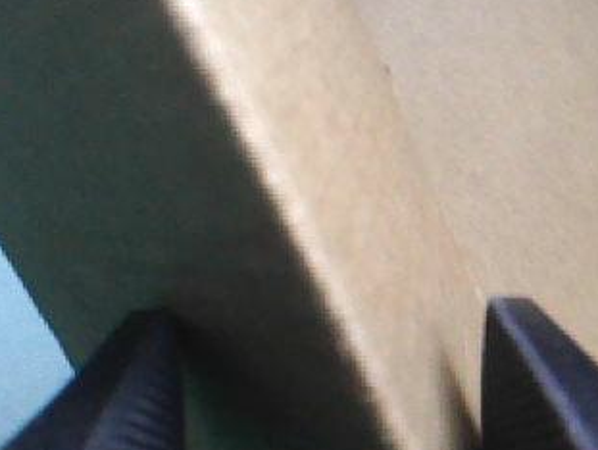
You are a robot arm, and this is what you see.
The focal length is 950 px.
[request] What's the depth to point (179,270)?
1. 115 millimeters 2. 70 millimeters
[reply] 1. 115 millimeters
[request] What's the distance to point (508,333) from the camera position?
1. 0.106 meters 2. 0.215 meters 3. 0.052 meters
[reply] 1. 0.106 meters
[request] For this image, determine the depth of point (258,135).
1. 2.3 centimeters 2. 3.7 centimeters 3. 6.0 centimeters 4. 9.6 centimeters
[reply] 4. 9.6 centimeters
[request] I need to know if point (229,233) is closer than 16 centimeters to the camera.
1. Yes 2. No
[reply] 1. Yes
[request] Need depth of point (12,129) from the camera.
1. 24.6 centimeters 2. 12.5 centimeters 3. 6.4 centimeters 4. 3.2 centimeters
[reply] 2. 12.5 centimeters
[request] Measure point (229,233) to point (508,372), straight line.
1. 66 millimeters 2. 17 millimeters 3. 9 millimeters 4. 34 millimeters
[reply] 4. 34 millimeters
